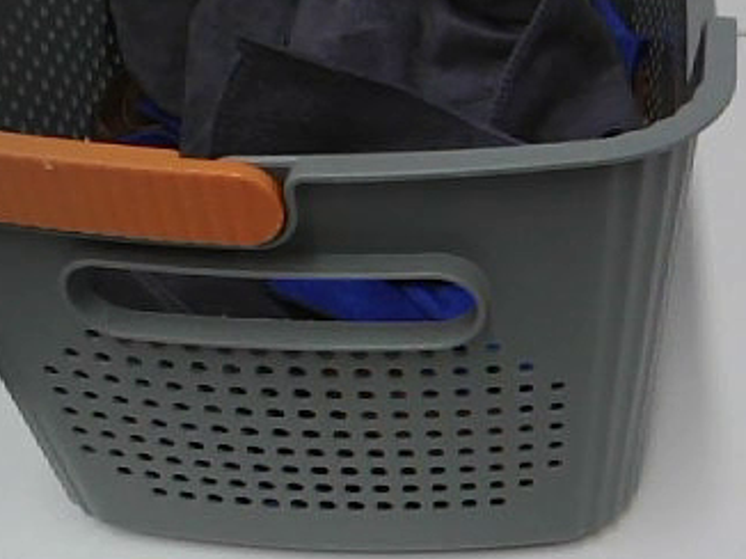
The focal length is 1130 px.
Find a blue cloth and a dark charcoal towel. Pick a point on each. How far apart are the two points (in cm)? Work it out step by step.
Blue cloth: at (376, 298), depth ≈ 43.7 cm
Dark charcoal towel: at (376, 37), depth ≈ 49.6 cm
Difference across the image ≈ 12.1 cm
Depth difference = 49.6 − 43.7 = 5.9 cm
Total distance = √(difference across the image² + depth difference²) = √(12.1² + 5.9²) = 13.5 cm
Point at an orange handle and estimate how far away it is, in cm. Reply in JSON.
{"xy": [19, 163], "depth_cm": 28.6}
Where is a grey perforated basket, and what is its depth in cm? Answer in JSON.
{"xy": [353, 424], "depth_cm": 36.9}
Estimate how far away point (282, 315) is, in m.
0.442
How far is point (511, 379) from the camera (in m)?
0.357
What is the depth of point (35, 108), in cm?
44.8
